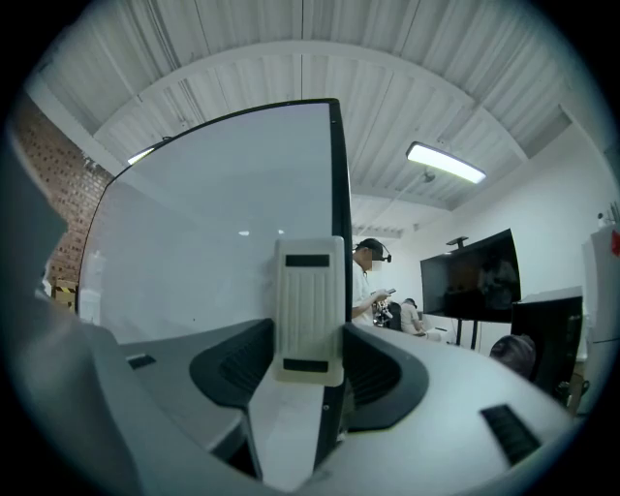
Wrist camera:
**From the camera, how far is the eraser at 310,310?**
9.4 centimetres or so.

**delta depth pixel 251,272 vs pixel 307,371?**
Depth difference is 5.8 centimetres.

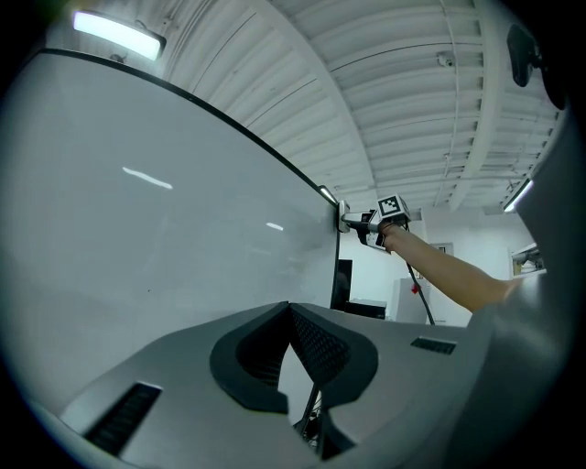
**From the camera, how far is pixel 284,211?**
33.5 centimetres or so.

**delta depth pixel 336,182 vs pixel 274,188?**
Depth difference is 189.9 centimetres.

